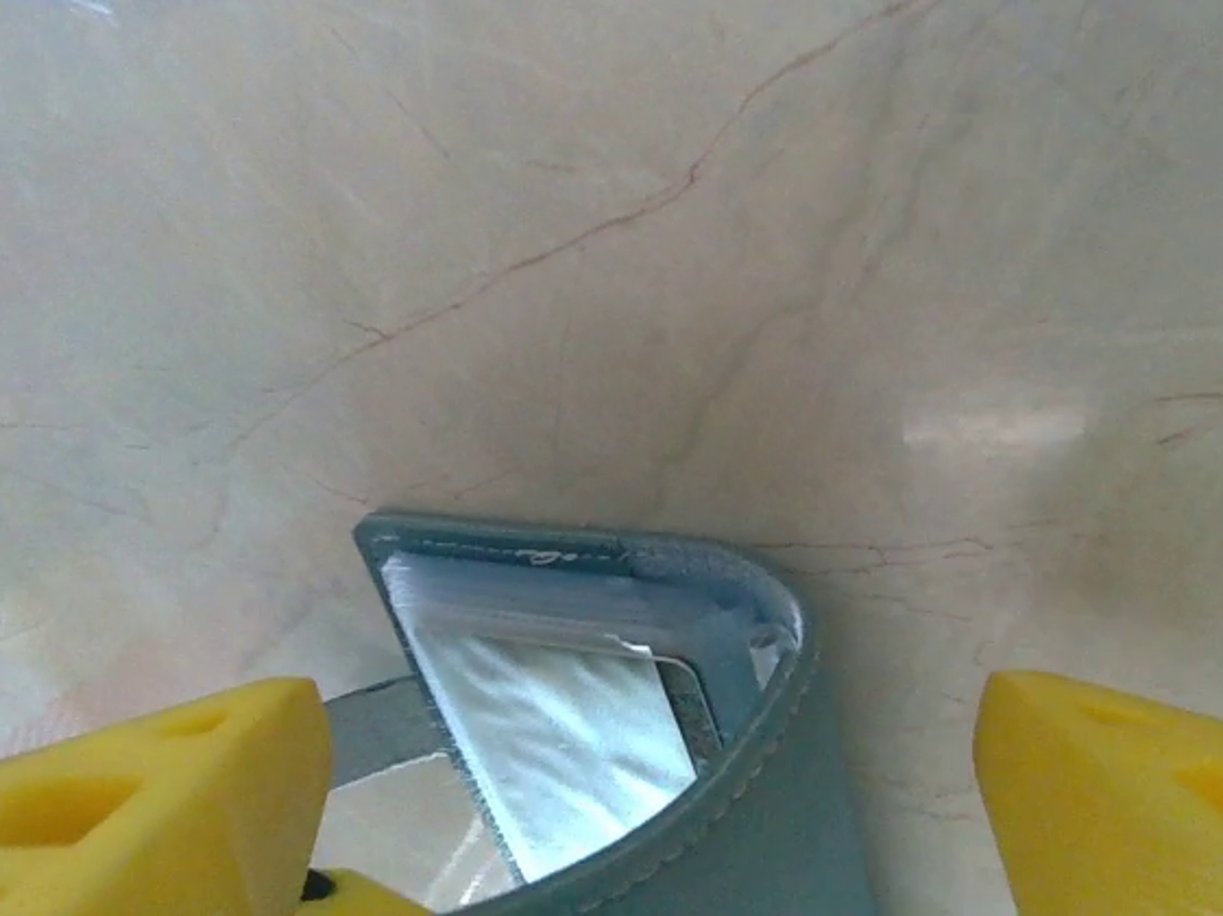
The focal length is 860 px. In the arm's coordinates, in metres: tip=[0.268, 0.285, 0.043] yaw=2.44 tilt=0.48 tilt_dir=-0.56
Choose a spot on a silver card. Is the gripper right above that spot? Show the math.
Silver card: pixel (570, 731)
Where the gripper would land: (753, 548)
Gap right in the picture ≈ -0.025 m
Gap up in the picture ≈ -0.040 m
Picture right, in the arm's axes = (cos(yaw), sin(yaw)) = (cos(2.44), sin(2.44)) = (-0.764, 0.645)
Picture up, in the arm's axes = (-sin(yaw), cos(yaw)) = (-0.645, -0.764)
Move = gap right × picture right + gap up × picture up = -0.025 × (-0.764, 0.645) + (-0.040) × (-0.645, -0.764) = (0.045, 0.014) m
New position = tip + move = (0.268, 0.285) + (0.045, 0.014) = (0.313, 0.299) m
Length of the move = √(0.045² + 0.014²) = 0.047 m
Lined up (within 0.02 m)? 0.047 ≥ 0.02, so no
